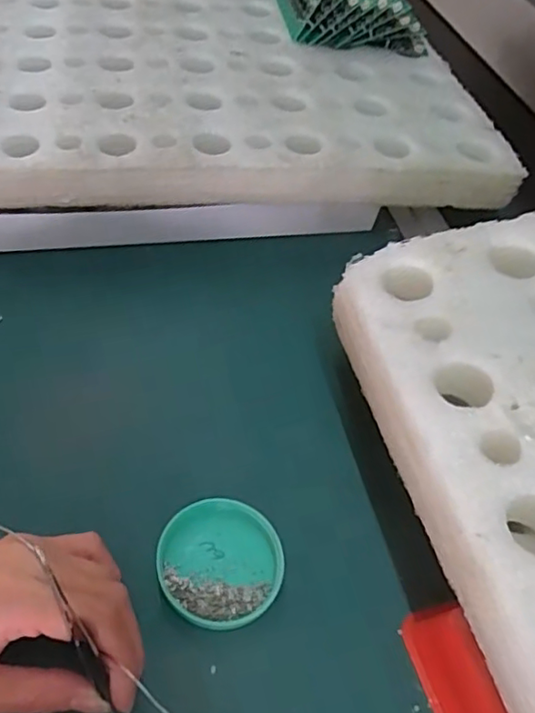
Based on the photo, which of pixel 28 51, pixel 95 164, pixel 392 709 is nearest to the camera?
pixel 392 709

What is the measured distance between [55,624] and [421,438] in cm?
17.5

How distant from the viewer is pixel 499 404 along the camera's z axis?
0.276 meters

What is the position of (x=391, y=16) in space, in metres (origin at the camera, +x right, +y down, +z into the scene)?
(0.111, -0.313, 0.558)

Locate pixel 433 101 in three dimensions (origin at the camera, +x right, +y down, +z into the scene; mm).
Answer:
(142, -224, 534)

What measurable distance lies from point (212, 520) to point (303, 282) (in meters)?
0.219

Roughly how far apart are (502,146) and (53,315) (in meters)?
0.377

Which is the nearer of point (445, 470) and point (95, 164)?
point (445, 470)

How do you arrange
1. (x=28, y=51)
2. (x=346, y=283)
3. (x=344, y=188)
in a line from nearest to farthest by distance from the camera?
(x=346, y=283), (x=344, y=188), (x=28, y=51)

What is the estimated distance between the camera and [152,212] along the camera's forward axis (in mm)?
438

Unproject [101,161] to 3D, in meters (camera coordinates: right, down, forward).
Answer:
(-0.119, -0.139, 0.406)

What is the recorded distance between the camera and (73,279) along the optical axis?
454 mm

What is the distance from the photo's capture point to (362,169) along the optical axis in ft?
1.453

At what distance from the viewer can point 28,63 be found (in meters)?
0.480

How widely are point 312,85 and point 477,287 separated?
28.2cm

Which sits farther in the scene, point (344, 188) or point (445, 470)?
point (344, 188)

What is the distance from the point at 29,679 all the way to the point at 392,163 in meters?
0.402

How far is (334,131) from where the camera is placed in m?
0.464

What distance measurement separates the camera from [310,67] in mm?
538

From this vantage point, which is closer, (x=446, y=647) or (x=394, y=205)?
(x=446, y=647)

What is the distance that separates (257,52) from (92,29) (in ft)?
0.501

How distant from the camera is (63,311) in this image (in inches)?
17.38

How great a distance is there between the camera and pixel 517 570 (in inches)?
9.08
